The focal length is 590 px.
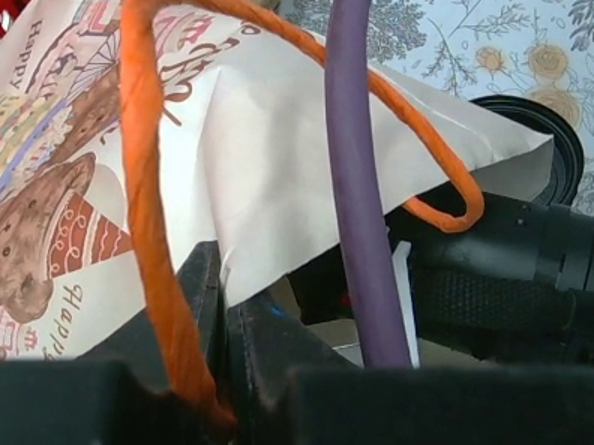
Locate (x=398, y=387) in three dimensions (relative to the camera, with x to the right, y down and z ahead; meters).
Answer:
(0.006, 0.009, 0.035)

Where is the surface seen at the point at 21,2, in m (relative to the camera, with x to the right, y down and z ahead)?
(-0.172, -0.138, 0.344)

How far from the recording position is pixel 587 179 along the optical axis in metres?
0.409

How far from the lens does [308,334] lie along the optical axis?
91 mm

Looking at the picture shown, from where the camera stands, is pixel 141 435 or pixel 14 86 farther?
pixel 14 86

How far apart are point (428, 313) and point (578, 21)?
1.133 feet

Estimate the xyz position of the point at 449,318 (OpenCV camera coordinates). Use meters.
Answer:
(0.048, 0.030, 0.195)

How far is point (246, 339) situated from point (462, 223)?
0.117m

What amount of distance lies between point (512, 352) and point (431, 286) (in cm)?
3.2

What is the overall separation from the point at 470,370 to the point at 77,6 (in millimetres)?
306

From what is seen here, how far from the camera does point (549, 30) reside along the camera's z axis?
0.444 m

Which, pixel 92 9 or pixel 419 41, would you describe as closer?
pixel 92 9

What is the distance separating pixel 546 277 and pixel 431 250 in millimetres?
34

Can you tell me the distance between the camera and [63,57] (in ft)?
0.904

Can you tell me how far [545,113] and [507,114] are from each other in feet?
0.072

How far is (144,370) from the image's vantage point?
72 mm

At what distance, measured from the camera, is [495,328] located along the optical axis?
0.192 meters

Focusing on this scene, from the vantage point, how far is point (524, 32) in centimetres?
44.4

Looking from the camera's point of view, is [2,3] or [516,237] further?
[2,3]

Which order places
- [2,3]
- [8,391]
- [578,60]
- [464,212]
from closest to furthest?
[8,391]
[464,212]
[2,3]
[578,60]

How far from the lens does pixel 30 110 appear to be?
26.9cm

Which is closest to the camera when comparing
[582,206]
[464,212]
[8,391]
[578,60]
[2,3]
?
[8,391]

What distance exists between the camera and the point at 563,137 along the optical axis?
373mm
